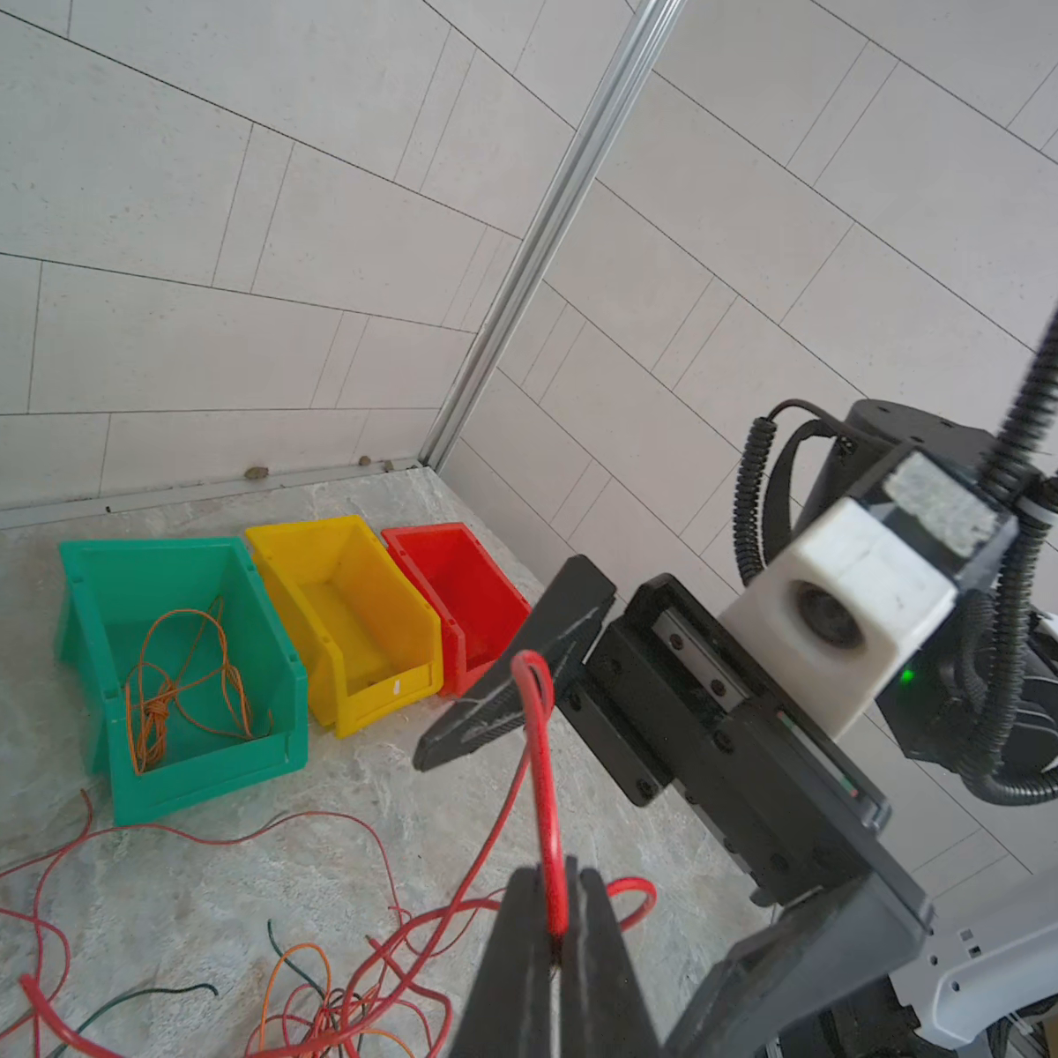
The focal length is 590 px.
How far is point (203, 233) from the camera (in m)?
0.473
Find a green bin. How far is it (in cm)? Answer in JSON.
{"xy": [130, 578], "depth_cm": 43.8}
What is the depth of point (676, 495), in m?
0.773
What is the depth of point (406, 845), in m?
0.467
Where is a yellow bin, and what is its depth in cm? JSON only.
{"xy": [360, 619], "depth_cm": 59.4}
